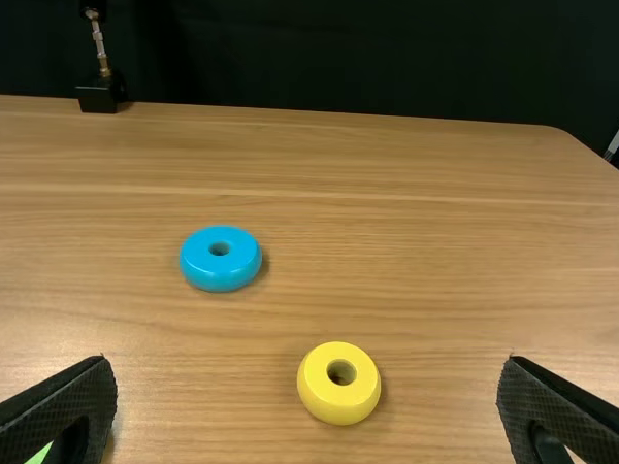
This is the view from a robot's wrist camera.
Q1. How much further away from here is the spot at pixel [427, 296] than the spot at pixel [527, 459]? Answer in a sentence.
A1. How much farther the spot at pixel [427, 296] is than the spot at pixel [527, 459] from the camera: 23.4 cm.

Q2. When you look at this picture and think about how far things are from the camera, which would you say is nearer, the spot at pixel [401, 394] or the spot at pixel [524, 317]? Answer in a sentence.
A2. Looking at the spot at pixel [401, 394] and the spot at pixel [524, 317], the camera sits closer to the spot at pixel [401, 394].

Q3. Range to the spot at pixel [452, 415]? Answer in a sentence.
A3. The depth at the spot at pixel [452, 415] is 23.9 cm.

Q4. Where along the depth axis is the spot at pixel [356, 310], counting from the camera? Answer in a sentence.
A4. From the viewpoint of this photo, the spot at pixel [356, 310] is 29.8 cm away.

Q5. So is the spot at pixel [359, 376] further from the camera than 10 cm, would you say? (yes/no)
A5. yes

